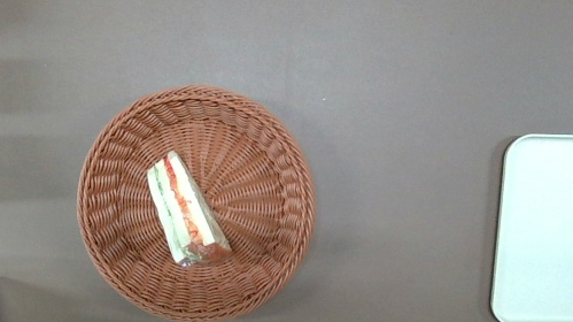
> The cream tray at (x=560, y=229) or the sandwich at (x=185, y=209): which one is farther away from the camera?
cream tray
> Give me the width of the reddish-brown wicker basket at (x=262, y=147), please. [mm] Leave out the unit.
291
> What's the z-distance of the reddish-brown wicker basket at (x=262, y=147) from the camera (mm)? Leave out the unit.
577
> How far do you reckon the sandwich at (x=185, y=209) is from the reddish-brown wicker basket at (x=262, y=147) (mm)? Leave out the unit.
138
